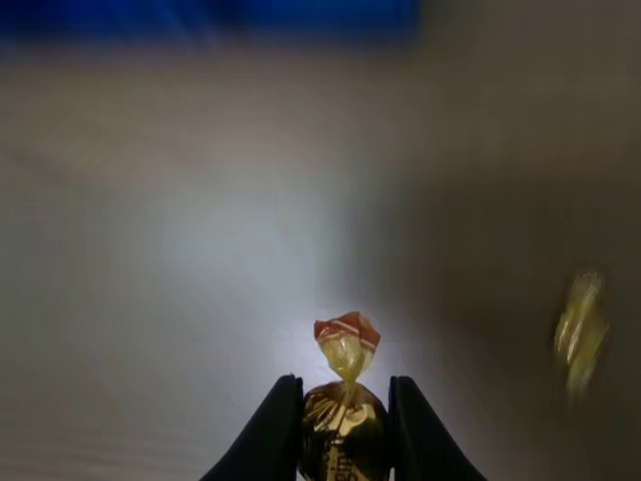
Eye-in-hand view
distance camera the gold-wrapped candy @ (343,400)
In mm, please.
about 88 millimeters
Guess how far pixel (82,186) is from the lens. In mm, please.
about 236 millimeters
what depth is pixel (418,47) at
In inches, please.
about 8 inches
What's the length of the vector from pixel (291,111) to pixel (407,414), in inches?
about 7 inches
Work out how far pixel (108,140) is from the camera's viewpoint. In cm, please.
about 23 centimeters
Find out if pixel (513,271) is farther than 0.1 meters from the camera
yes
